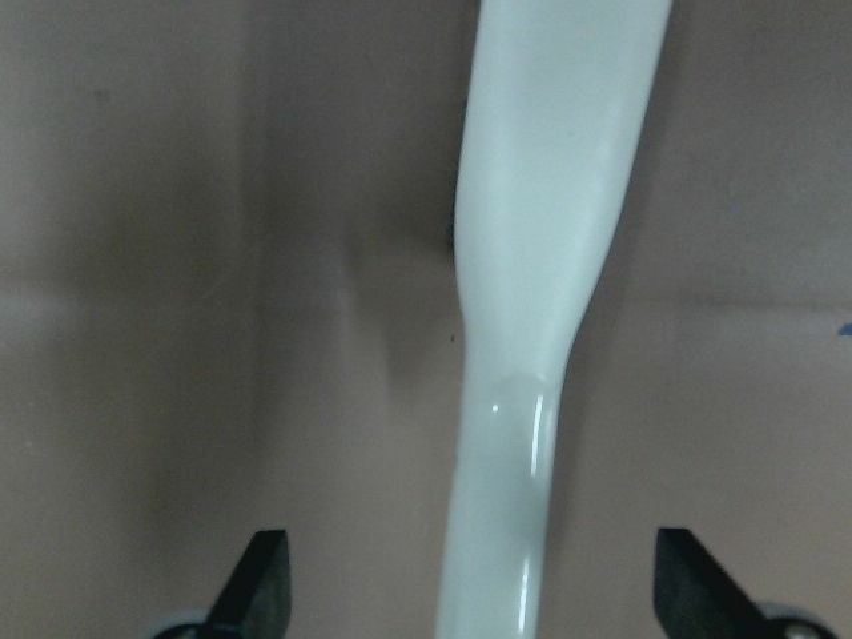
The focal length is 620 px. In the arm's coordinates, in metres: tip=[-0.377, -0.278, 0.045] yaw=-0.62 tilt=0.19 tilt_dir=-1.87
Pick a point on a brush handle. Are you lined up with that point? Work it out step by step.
Brush handle: at (563, 67)
Going straight down, the gripper lands at: (477, 542)
Error right in the image: about 0.016 m
Error up in the image: about 0.113 m
Image right, in the arm's axes = (cos(yaw), sin(yaw)) = (cos(-0.62), sin(-0.62)) = (0.814, -0.581)
Image up, in the arm's axes = (-sin(yaw), cos(yaw)) = (0.581, 0.814)
Move = error right * image right + error up * image up = 0.016 * (0.814, -0.581) + 0.113 * (0.581, 0.814) = (0.079, 0.083) m
New position = tip + move = (-0.377, -0.278) + (0.079, 0.083) = (-0.298, -0.195) m
Length of the move = sqrt(0.079^2 + 0.083^2) = 0.115 m
Lined up (within 0.02 m)? 0.115 >= 0.02, so no
